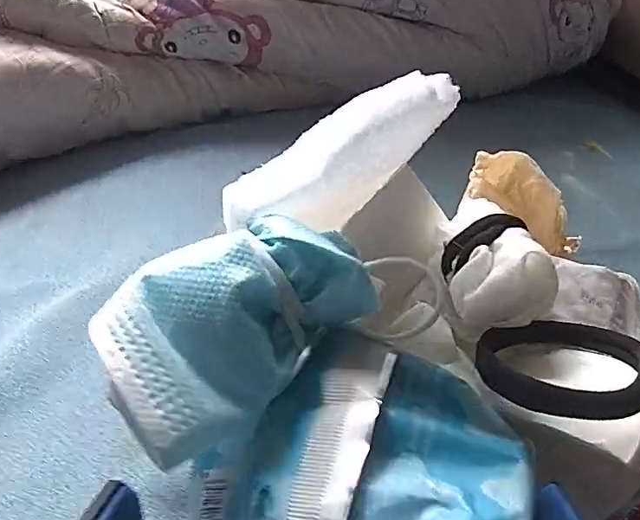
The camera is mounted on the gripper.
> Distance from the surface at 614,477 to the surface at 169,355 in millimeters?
106 mm
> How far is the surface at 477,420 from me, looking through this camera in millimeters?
106 mm
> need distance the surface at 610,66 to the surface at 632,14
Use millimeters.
80 mm
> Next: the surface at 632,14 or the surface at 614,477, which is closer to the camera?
The surface at 614,477
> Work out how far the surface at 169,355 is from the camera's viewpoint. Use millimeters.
105 mm
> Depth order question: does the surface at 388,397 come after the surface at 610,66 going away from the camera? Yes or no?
No
